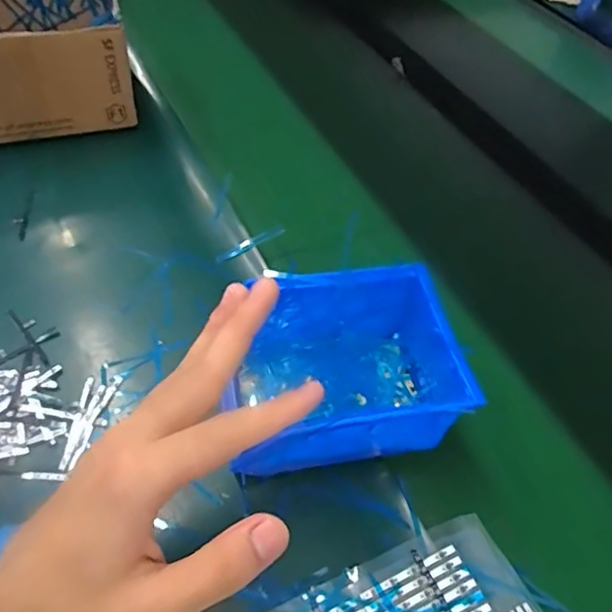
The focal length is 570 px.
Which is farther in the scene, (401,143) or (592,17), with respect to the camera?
(592,17)

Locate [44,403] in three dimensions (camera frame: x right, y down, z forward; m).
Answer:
(-0.169, 0.063, 0.370)

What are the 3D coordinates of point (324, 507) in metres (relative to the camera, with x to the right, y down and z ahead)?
(0.011, 0.119, 0.343)

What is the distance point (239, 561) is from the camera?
0.228m

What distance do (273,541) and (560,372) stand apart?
1.324 ft

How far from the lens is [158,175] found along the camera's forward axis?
20.81 inches

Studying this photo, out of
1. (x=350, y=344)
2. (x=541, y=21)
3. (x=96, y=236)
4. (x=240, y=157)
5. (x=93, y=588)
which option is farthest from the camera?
(x=541, y=21)

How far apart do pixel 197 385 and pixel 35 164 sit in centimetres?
38.8

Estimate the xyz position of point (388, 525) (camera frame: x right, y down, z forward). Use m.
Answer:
(0.048, 0.128, 0.339)

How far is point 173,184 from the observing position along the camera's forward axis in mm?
526

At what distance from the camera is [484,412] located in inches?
22.44

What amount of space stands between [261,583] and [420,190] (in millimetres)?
503

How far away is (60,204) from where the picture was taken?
1.653 ft

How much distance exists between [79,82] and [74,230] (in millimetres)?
139

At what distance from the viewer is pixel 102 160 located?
54.4cm

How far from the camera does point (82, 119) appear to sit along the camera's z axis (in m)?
0.533

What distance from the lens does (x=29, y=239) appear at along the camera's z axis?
1.537 feet

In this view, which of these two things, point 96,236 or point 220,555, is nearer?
point 220,555

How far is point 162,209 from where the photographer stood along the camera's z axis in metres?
0.504

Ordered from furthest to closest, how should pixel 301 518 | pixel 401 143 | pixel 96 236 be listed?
pixel 401 143 > pixel 96 236 > pixel 301 518

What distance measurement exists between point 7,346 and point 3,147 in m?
0.234

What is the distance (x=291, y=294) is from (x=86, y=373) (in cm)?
15.3

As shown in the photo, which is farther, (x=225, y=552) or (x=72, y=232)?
(x=72, y=232)
